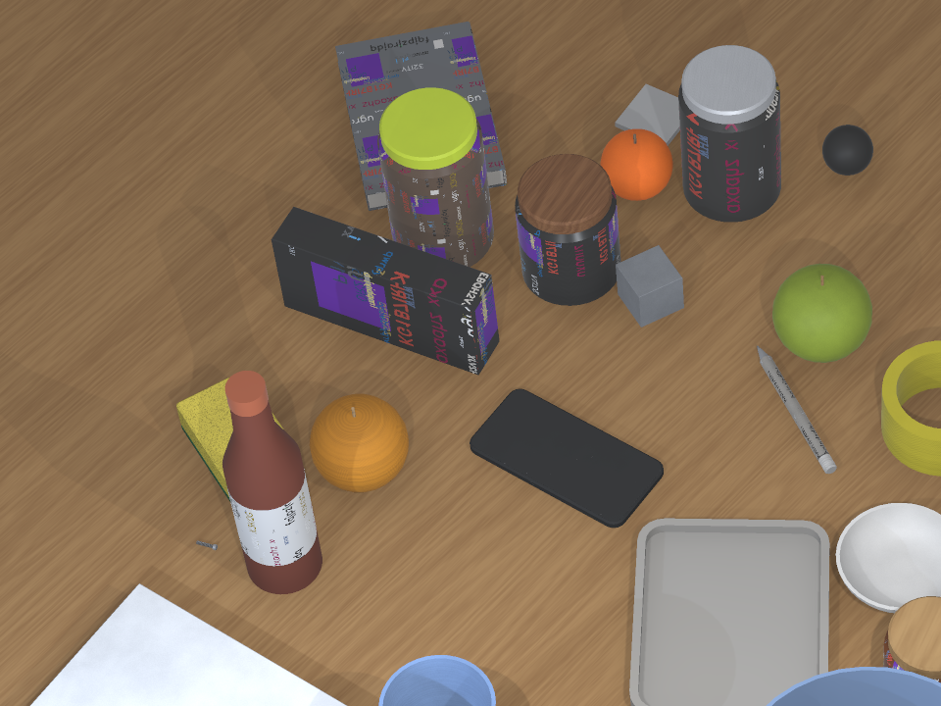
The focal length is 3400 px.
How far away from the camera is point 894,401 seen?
266.3 centimetres

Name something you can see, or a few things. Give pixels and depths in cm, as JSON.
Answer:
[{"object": "bowl", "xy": [891, 555], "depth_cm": 262.8}, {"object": "phone", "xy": [567, 458], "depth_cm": 270.5}]

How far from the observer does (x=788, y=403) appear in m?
2.719

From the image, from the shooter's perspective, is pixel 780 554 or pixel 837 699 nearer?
pixel 837 699

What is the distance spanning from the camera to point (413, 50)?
2.969 metres

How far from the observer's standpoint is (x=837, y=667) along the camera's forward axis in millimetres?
2576

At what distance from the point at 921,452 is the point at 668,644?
0.256 meters

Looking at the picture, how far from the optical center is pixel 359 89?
2946 millimetres

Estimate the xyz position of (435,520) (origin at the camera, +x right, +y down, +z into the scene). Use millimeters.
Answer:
(-28, 132, 2689)

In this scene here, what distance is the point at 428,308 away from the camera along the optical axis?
8.958 ft

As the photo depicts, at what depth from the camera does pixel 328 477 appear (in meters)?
2.679

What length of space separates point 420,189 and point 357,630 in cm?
36.8

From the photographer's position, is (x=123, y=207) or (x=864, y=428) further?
(x=123, y=207)

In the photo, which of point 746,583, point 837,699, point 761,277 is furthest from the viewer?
point 761,277

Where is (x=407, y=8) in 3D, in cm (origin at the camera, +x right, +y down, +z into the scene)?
(-5.6, -30.7, 302.9)

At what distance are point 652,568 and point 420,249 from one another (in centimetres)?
35.5

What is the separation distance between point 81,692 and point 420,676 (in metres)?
0.272

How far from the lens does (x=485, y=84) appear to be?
9.731ft
